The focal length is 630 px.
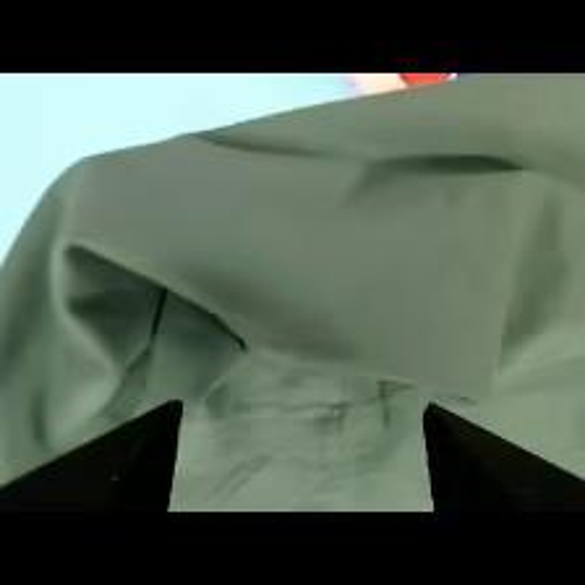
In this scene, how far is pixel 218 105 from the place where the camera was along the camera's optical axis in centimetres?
24.4

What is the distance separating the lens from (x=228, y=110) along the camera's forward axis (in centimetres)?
24.7

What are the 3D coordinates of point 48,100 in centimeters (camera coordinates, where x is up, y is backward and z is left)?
(7.3, -22.4, 8.0)

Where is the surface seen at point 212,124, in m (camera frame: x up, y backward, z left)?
(0.071, -0.248, 0.024)

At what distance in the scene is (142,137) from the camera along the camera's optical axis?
23.9 centimetres

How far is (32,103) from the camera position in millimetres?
223

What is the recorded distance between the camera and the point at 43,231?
0.231 m

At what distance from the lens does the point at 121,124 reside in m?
0.235

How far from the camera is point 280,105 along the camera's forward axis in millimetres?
254

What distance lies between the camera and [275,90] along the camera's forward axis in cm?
25.0

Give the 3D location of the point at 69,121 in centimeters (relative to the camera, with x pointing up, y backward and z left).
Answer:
(6.6, -22.8, 7.4)

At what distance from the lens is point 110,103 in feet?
0.760
